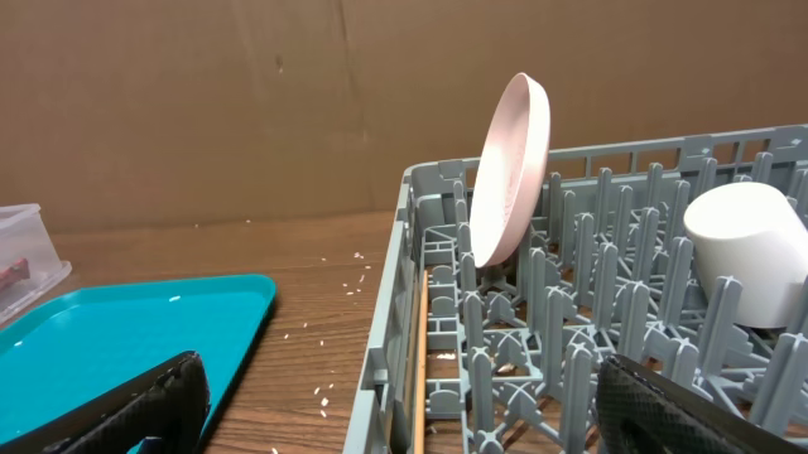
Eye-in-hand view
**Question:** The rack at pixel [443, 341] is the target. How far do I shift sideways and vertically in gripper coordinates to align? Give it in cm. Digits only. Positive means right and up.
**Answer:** (3.6, -16.7)

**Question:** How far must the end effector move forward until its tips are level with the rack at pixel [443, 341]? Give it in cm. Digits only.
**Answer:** 20.8

